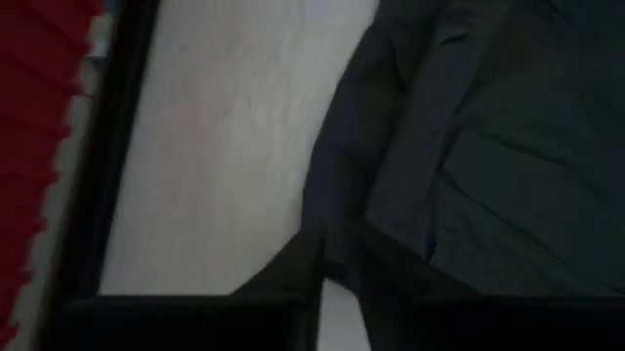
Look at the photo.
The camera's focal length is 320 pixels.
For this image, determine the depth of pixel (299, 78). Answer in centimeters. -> Approx. 25.7 cm
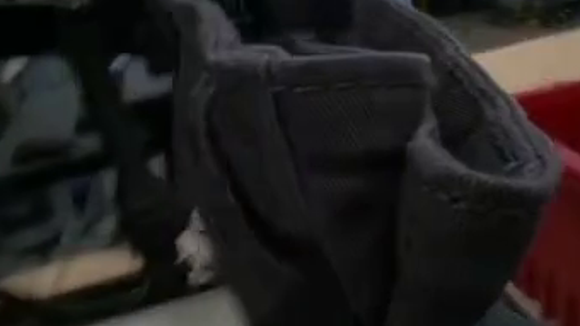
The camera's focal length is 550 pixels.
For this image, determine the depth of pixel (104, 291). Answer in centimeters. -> Approx. 75.3 cm
